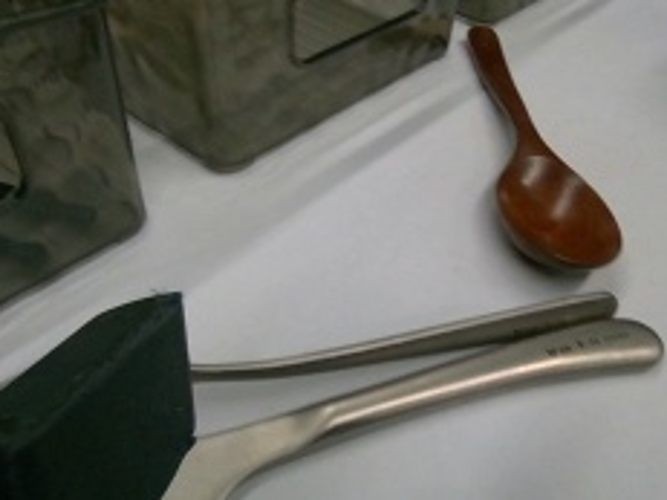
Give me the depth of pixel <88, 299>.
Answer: 195 mm
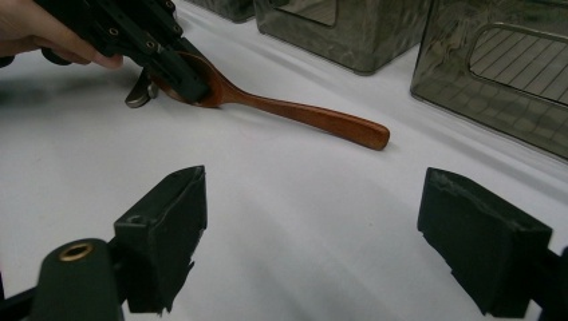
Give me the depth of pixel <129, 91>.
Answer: 256 mm
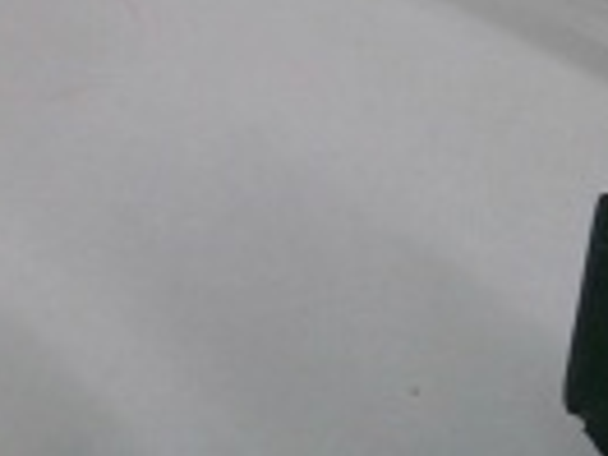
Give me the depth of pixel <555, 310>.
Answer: 163 mm
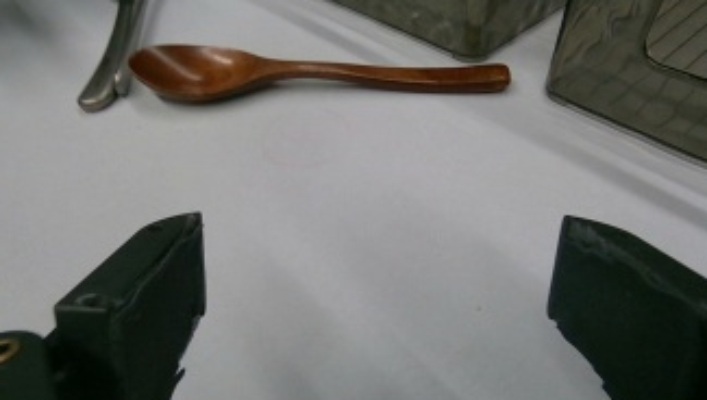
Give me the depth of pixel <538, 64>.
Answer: 232 mm
